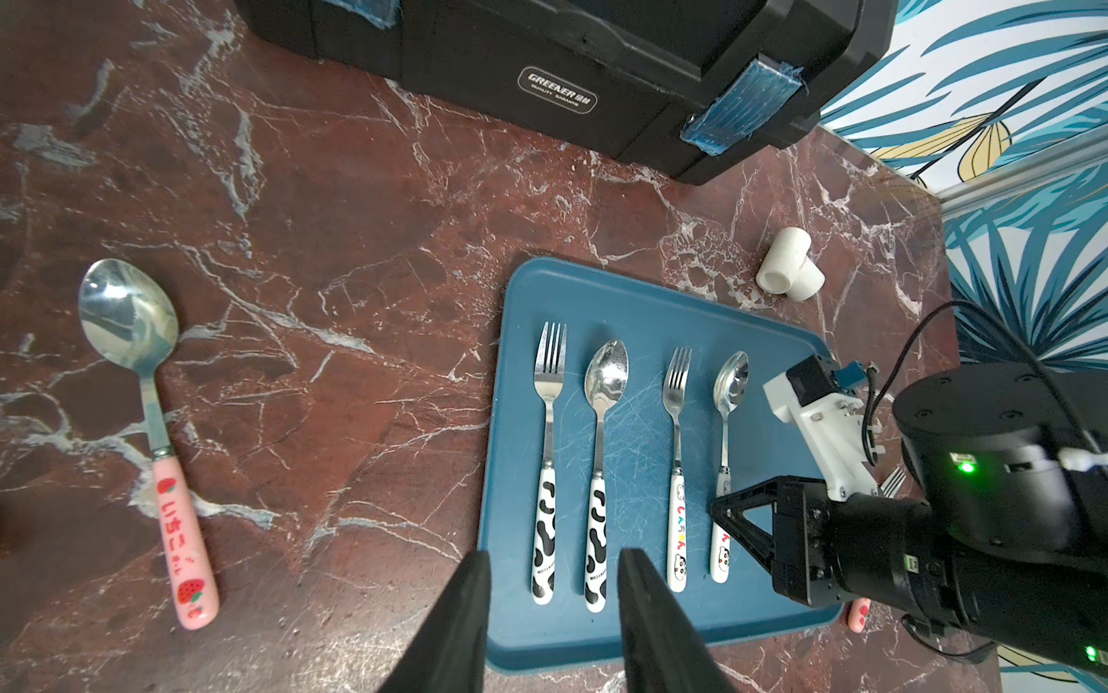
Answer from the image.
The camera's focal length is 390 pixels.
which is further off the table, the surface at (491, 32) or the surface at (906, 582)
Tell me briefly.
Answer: The surface at (906, 582) is higher.
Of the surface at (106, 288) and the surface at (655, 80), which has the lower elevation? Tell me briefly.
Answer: The surface at (106, 288) is lower.
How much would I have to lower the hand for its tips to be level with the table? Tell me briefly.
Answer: I'd estimate 184 millimetres.
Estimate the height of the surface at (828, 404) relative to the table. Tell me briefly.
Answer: It's 108 millimetres up.
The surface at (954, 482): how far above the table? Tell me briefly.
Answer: It's 188 millimetres up.
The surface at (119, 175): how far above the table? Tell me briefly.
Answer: It's 0 millimetres up.
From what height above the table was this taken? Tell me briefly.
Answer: The camera is at 277 millimetres.
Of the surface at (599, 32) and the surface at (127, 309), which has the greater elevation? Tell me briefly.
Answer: The surface at (599, 32) is higher.
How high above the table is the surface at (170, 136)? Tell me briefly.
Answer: It's 0 millimetres up.
